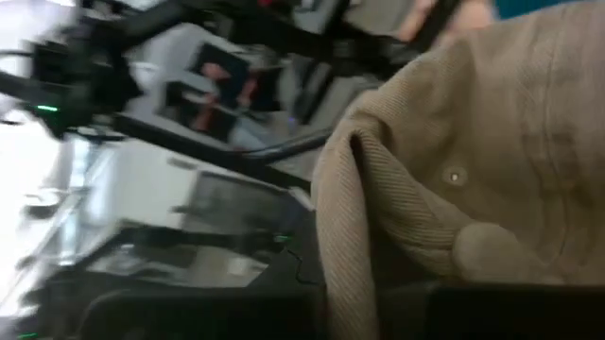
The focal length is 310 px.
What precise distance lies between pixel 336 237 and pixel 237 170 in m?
0.715

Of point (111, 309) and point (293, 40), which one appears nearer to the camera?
point (111, 309)

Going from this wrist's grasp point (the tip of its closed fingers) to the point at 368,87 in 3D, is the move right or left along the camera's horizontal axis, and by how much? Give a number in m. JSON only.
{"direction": "right", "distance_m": 0.180}

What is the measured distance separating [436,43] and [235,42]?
41.8 cm

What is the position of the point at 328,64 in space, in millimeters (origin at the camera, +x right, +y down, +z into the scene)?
(62, -231, 661)

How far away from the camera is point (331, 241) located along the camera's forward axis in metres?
0.076

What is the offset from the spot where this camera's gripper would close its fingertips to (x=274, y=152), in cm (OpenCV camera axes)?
(-7.6, -6.7, 67.2)

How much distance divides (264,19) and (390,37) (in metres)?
0.305

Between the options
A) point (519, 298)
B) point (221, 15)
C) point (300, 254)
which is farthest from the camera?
point (221, 15)

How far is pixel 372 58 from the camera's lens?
0.671 meters

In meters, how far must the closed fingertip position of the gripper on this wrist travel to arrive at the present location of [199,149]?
0.674

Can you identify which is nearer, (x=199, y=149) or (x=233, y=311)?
(x=233, y=311)

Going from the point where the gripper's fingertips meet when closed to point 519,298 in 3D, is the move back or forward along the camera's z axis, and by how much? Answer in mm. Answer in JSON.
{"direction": "back", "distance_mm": 75}

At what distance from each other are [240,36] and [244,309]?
2.071ft

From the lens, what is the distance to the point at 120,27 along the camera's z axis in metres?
0.473

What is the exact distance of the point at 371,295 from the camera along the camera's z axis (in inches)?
2.45

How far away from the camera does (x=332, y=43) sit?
0.641 metres

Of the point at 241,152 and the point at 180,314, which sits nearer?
the point at 180,314

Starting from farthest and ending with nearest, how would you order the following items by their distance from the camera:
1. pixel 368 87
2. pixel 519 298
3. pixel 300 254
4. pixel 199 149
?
pixel 368 87 → pixel 199 149 → pixel 300 254 → pixel 519 298

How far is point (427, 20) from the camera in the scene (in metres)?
0.667

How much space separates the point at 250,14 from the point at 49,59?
1.071ft

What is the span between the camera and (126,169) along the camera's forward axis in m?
4.977

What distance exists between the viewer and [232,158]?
759 millimetres

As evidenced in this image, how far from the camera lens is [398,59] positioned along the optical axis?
68.7 cm

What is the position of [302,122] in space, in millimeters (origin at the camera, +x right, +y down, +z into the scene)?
(11, -181, 1128)

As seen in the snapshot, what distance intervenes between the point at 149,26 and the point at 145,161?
16.809ft

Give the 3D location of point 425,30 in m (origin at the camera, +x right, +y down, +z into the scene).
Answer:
(0.276, -0.309, 0.665)
